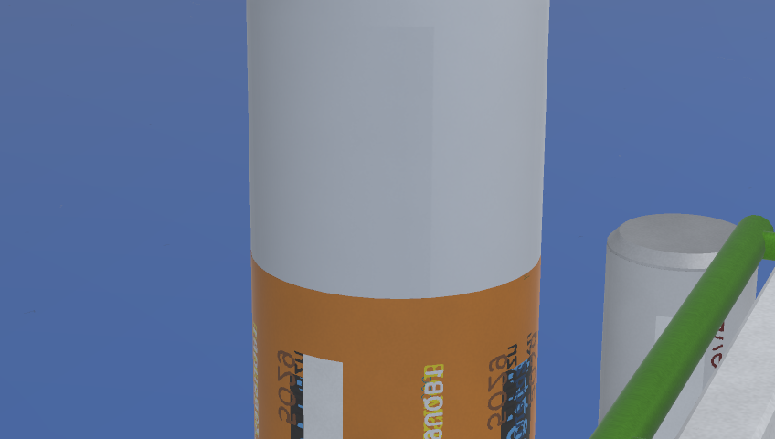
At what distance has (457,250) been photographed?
48.0 centimetres

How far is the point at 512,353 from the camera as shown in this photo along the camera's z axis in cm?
50.3

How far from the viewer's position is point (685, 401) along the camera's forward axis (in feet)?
1.956

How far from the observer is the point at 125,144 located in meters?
1.213

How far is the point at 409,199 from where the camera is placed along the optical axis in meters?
0.472

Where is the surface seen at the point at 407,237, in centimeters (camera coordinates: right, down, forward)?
(0.5, 0.5, 47.5)

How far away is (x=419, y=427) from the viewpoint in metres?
0.493

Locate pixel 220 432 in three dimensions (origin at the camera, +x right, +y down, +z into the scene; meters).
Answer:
(-0.074, 0.094, 0.761)

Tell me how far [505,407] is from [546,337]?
0.367 m

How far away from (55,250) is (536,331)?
0.531 meters

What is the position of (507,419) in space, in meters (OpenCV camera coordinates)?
(0.036, 0.059, 0.509)

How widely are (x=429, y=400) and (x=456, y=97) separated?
89mm

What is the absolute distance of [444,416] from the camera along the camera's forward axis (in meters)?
0.494

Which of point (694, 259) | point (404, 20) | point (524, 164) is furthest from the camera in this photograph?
point (694, 259)

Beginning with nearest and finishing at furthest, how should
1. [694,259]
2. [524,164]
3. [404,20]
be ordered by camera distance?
[404,20], [524,164], [694,259]

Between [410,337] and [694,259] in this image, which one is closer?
[410,337]

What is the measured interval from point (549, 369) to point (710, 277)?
39.2 cm

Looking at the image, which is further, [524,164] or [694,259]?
[694,259]

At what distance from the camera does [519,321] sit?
1.651 feet

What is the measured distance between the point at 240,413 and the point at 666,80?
72.8 centimetres

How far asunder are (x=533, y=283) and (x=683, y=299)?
96mm

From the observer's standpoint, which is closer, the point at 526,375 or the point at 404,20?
the point at 404,20

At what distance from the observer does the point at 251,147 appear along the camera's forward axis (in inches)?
19.73
